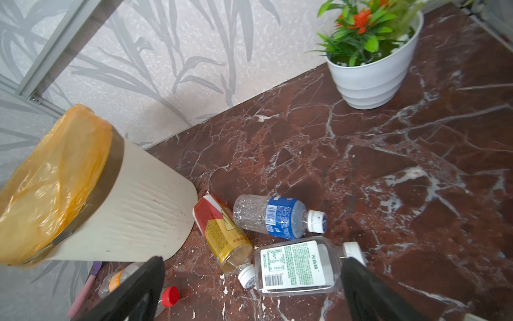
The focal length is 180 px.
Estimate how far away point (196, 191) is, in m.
0.510
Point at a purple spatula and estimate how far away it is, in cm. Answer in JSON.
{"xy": [81, 298], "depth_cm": 54.7}
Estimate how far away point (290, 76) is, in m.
0.537
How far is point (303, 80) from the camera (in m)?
0.490
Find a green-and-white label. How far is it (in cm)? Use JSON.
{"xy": [291, 263], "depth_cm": 27.0}
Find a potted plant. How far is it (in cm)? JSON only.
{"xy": [369, 47], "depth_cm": 24.9}
